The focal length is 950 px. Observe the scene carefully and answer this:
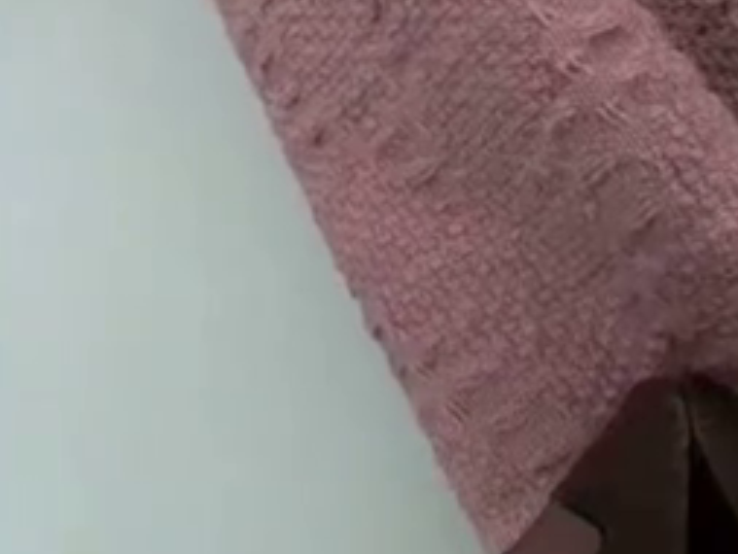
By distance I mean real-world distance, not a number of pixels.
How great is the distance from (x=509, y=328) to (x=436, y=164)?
24 millimetres

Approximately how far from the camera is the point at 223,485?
17.8 cm

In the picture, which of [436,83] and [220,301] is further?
[220,301]

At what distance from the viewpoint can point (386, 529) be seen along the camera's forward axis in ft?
0.540

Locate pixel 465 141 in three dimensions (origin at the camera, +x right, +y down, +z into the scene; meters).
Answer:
(0.013, -0.018, 0.122)

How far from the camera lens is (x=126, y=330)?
19.2 cm

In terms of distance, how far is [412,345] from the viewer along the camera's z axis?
13.2 centimetres

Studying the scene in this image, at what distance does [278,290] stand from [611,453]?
11.0 cm

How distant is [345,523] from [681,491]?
3.98 inches

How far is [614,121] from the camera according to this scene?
107mm

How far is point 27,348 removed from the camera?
199 mm

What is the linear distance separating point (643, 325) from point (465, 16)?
44 millimetres

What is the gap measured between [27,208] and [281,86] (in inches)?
3.44

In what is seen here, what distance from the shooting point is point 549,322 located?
11.8 centimetres

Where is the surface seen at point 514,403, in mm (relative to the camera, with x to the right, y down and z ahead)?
(19, 17, 123)

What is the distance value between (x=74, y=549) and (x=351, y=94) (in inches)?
4.05

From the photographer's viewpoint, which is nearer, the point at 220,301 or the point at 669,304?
the point at 669,304

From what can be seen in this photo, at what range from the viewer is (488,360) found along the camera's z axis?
12.5cm

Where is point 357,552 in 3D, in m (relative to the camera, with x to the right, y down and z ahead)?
(-0.001, 0.047, 0.166)

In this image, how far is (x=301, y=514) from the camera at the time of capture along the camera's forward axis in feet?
0.562

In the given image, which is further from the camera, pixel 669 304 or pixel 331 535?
pixel 331 535
